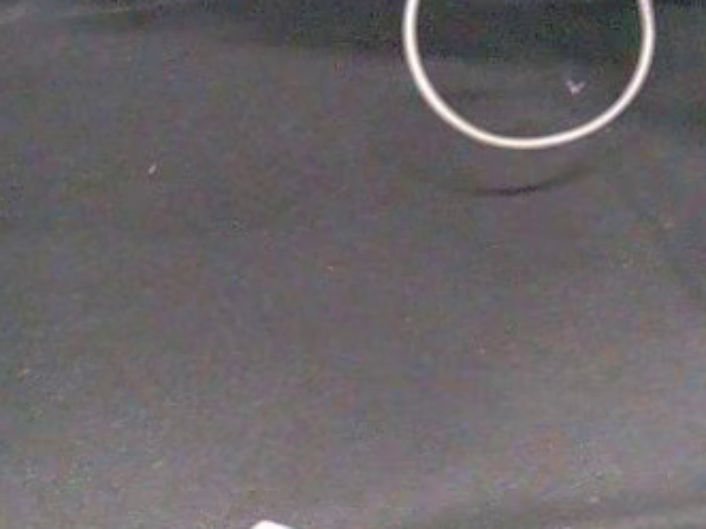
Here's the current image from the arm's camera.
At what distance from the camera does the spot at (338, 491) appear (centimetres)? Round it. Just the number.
22

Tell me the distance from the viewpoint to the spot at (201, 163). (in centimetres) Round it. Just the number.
30

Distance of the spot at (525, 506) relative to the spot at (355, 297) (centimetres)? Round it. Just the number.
8

